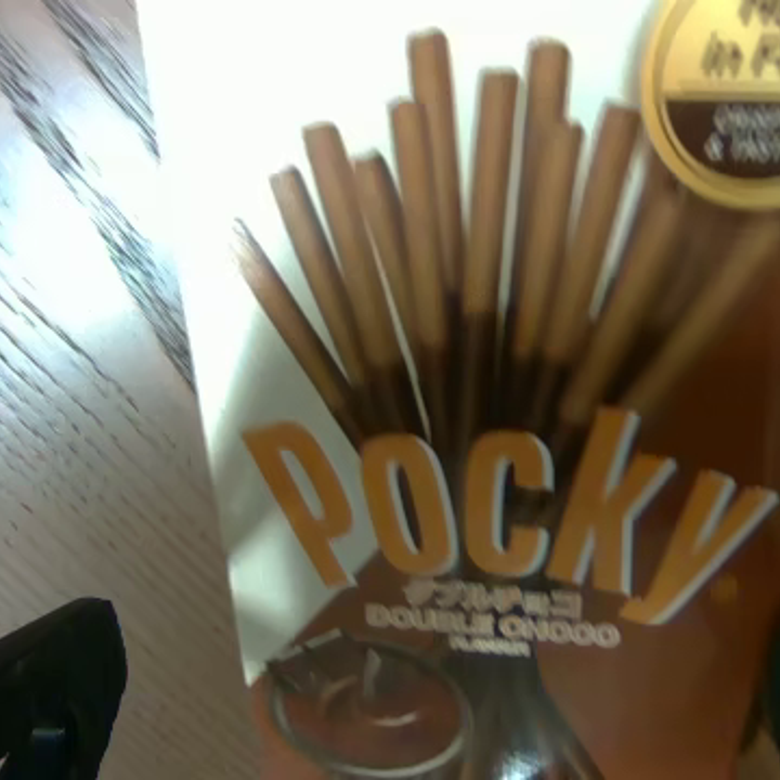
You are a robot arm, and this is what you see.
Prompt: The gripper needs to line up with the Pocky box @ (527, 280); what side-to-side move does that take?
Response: Probably 1.1 cm to the right.

